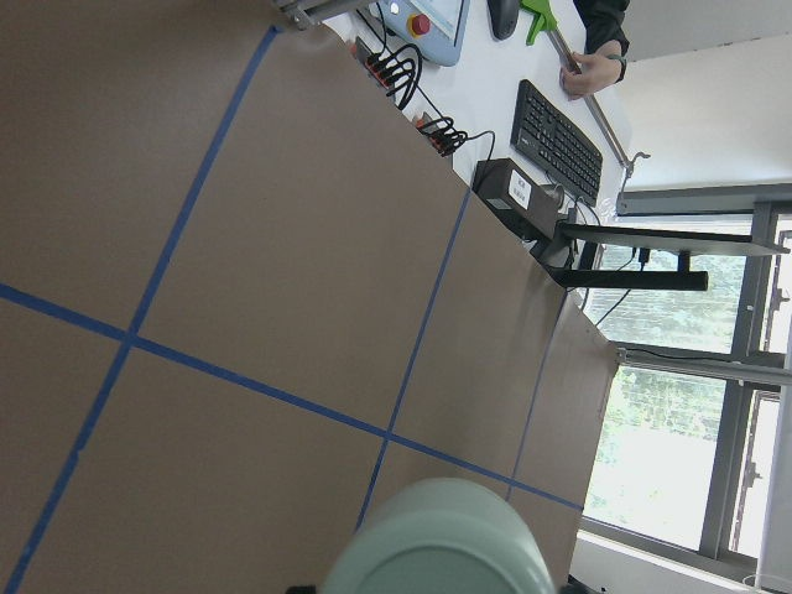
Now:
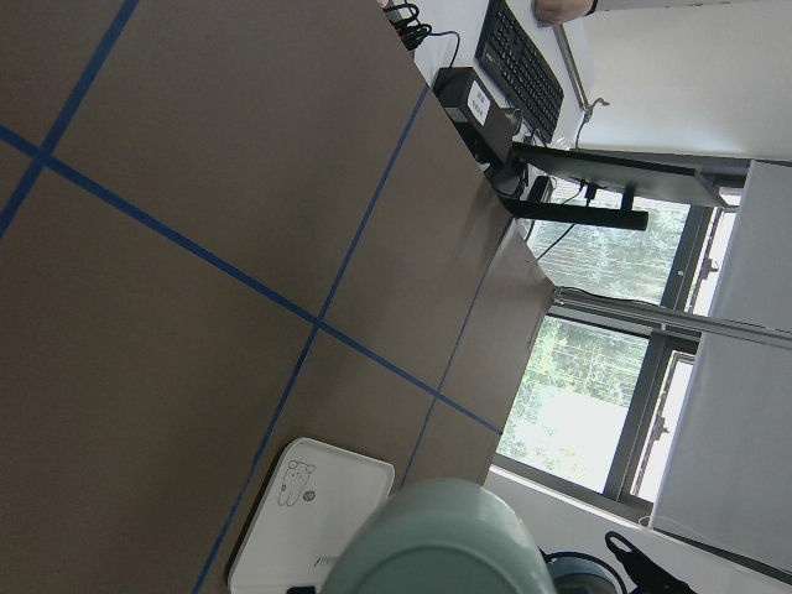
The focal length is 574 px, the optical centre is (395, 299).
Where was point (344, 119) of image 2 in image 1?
[394, 239]
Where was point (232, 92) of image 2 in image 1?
[290, 240]
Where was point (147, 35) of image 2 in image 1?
[213, 209]
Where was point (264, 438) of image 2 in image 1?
hidden
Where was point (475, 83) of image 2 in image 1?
[514, 172]
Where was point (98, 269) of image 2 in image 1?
[183, 428]
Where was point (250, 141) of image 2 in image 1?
[310, 280]
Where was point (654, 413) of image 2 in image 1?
[743, 459]
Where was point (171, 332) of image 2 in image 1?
[252, 473]
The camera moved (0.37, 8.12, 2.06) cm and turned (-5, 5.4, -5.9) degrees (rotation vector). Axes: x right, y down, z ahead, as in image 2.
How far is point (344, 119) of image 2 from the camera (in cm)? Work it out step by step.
Same point in image 1: (394, 239)
Lens distortion: small
Corrected for the turn = (394, 239) rotated by (5, -5.4, 5.9) degrees = (348, 185)
Shift in y = 185 - 119 = 66 px
Pixels from centre = 185 - 299 = -114 px
Depth = (focal length × move down - pixels from centre × move ahead) / shift = (574 × 8.12 - (-114) × 2.06) / 66 = (4660.88 - (-234.84)) / 66 = 4895.72 / 66 = 74.2 cm
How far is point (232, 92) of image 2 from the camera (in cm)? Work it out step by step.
Same point in image 1: (290, 240)
Lens distortion: small
Corrected for the turn = (290, 240) rotated by (5, -5.4, 5.9) degrees = (241, 173)
Shift in y = 173 - 92 = 81 px
Pixels from centre = 173 - 299 = -126 px
Depth = (focal length × move down - pixels from centre × move ahead) / shift = (574 × 8.12 - (-126) × 2.06) / 81 = (4660.88 - (-259.56)) / 81 = 4920.44 / 81 = 60.7 cm
